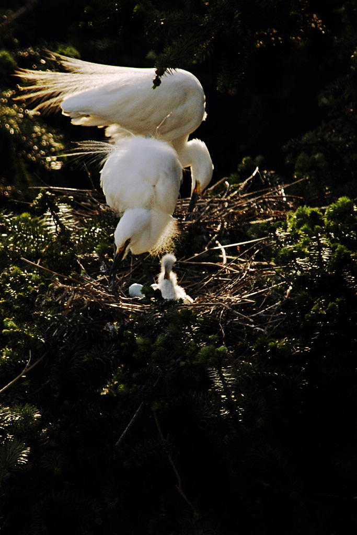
Which one is more distant from the lens: the nest at (199, 260) or the twig at (174, 467)?
The nest.
